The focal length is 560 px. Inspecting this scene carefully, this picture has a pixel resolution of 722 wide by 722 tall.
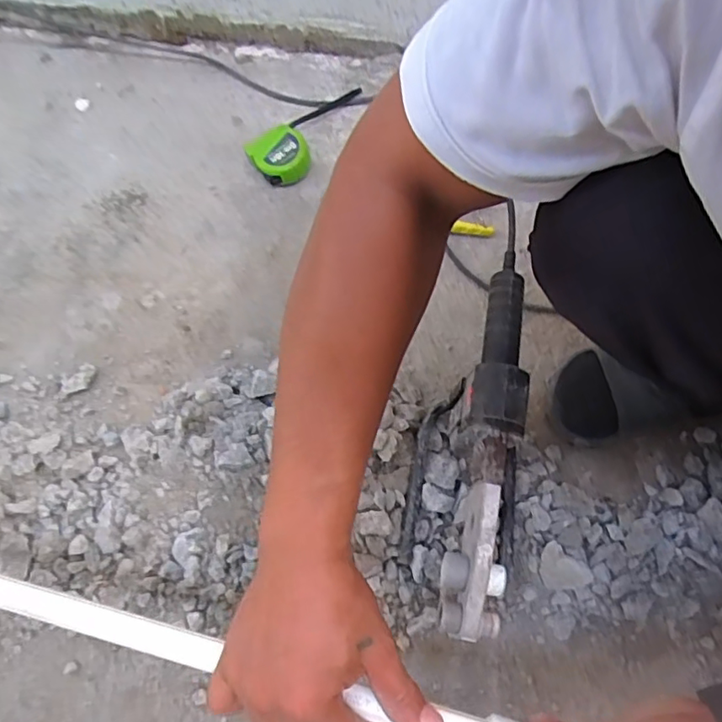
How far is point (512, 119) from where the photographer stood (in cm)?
23.6

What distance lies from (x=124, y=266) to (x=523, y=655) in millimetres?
605

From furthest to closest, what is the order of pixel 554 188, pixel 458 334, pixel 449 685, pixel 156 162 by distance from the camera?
pixel 156 162 > pixel 458 334 > pixel 449 685 > pixel 554 188

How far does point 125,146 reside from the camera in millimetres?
739

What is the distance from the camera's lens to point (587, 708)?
488mm

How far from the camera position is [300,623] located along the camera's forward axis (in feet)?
1.02

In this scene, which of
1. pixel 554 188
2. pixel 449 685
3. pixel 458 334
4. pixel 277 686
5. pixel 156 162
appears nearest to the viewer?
pixel 554 188

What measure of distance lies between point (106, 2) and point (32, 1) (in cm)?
9.6

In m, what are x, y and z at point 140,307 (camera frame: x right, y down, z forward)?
(-0.252, -0.060, 0.656)

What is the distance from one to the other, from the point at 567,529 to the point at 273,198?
51.9 cm

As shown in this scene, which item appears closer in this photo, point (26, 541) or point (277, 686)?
point (277, 686)

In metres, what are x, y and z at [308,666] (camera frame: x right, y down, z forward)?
(-0.029, 0.169, 0.301)

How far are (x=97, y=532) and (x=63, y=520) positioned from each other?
0.04 meters

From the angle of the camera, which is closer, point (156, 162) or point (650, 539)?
point (650, 539)

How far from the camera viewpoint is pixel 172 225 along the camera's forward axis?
69.8 centimetres

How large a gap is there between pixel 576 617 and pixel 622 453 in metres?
0.18

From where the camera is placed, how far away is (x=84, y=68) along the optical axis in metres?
0.78

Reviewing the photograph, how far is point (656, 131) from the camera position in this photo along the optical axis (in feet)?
0.67

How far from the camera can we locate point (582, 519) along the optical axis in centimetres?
53.7

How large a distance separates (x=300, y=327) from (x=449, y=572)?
0.25 m

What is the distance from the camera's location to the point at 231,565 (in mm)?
521

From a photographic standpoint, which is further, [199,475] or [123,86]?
[123,86]

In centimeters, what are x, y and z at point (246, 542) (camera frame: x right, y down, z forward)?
(-10.8, 17.4, 52.9)
